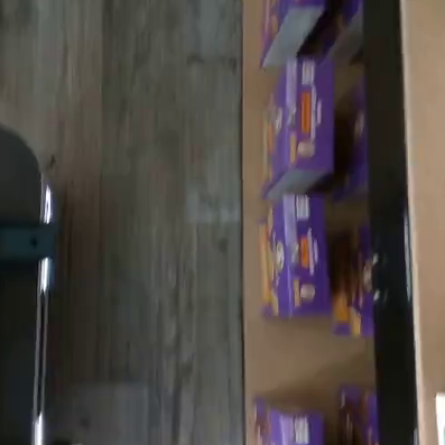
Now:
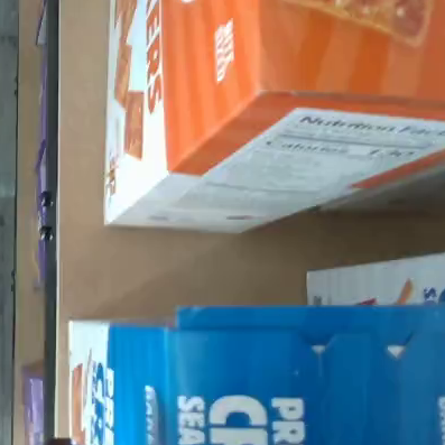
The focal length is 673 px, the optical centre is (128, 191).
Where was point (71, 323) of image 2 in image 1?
[438, 398]
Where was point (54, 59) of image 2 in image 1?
[379, 109]
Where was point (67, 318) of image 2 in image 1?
[433, 394]
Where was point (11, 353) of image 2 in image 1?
[239, 381]
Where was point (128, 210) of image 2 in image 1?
out of view
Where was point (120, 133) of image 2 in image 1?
out of view
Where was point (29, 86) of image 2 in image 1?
[255, 111]
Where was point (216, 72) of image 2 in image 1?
out of view
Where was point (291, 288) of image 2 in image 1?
out of view
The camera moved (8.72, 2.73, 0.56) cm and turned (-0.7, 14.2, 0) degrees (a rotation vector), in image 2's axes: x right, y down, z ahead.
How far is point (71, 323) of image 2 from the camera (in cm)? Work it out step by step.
Match in image 1: (438, 398)
Lens distortion: small
Without the rotation = (438, 398) rotated by (0.7, -14.2, 0) degrees = (252, 374)
Shift in x = 252 - 71 = 181 px
Pixels from centre = 252 - 128 = 124 px
Depth = (focal length * move right - pixels from centre * move ahead) / shift = (673 * 8.72 - 124 * 0.56) / 181 = (5868.56 - 69.44) / 181 = 5799.12 / 181 = 32.0 cm
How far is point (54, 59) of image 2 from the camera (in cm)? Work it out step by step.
Match in image 1: (379, 109)
Lens distortion: small
Without the rotation = (379, 109) rotated by (0.7, -14.2, 0) degrees = (202, 106)
Shift in x = 202 - 54 = 148 px
Pixels from centre = 202 - 128 = 74 px
Depth = (focal length * move right - pixels from centre * move ahead) / shift = (673 * 8.72 - 74 * 0.56) / 148 = (5868.56 - 41.44) / 148 = 5827.12 / 148 = 39.4 cm
